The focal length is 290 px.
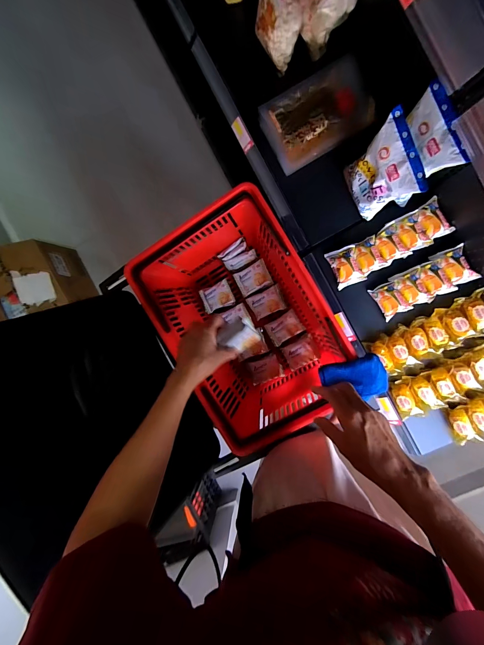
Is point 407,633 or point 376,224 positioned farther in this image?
point 376,224

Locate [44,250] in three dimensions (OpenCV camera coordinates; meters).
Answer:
(-0.819, -0.299, 1.186)

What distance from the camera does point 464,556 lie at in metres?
0.289

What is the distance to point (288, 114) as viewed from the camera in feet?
2.439

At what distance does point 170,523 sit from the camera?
1119 mm

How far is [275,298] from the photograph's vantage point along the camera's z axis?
0.781 m

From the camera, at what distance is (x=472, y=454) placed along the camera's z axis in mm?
1284

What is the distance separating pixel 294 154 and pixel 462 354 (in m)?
0.722

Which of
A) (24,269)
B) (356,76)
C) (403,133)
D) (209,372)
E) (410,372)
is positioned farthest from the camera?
(24,269)

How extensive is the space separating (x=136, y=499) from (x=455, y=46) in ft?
1.877

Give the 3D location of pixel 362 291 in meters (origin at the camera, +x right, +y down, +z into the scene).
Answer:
(0.352, -0.089, 0.832)

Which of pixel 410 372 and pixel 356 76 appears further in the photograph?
pixel 410 372

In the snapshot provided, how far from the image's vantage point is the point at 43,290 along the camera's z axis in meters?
1.162

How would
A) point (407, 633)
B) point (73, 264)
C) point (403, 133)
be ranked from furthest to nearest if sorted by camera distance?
point (73, 264)
point (403, 133)
point (407, 633)

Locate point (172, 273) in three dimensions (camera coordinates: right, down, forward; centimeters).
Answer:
(-18.5, -12.9, 75.7)

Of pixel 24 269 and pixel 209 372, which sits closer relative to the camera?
pixel 209 372

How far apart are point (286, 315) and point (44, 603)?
2.216 feet

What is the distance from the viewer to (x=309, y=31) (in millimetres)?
723

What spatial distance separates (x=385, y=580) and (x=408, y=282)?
0.697 metres

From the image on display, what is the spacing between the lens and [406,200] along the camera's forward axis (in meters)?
0.779

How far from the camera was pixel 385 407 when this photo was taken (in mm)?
872

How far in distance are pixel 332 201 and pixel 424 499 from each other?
0.768 meters

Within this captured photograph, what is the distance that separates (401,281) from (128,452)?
30.68 inches
